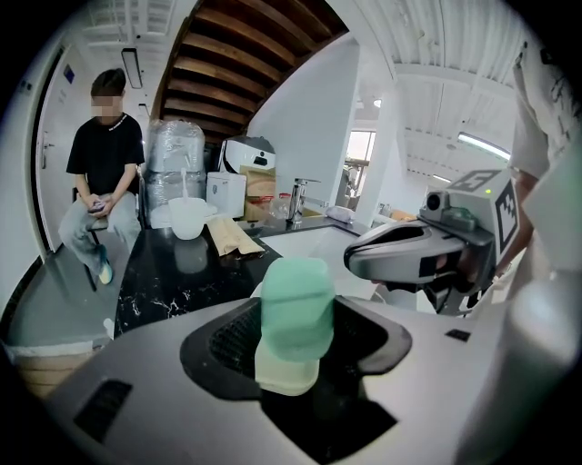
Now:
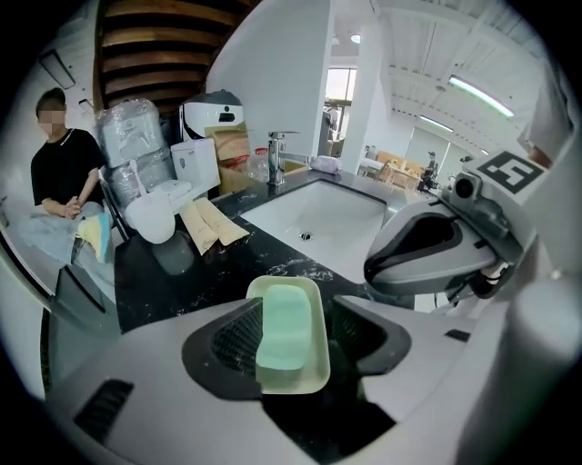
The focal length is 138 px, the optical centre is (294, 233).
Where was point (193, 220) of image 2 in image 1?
[218, 229]
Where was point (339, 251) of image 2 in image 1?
[344, 291]
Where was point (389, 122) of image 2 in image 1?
[404, 181]
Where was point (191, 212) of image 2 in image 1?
[218, 224]
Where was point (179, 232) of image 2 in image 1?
[202, 239]
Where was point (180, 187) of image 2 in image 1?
[207, 209]
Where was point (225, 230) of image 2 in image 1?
[244, 243]
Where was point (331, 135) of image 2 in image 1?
[349, 191]
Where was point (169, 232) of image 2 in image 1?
[196, 233]
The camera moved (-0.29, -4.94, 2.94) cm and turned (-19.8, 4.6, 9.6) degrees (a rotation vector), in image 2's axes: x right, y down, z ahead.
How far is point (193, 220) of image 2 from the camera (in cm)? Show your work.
In image 1: (218, 229)
Lens distortion: too large to triangulate
Depth by eye ≈ 25.1 cm
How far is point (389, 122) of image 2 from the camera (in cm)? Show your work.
In image 1: (404, 181)
Lens distortion: too large to triangulate
Depth by eye ≈ 396.1 cm
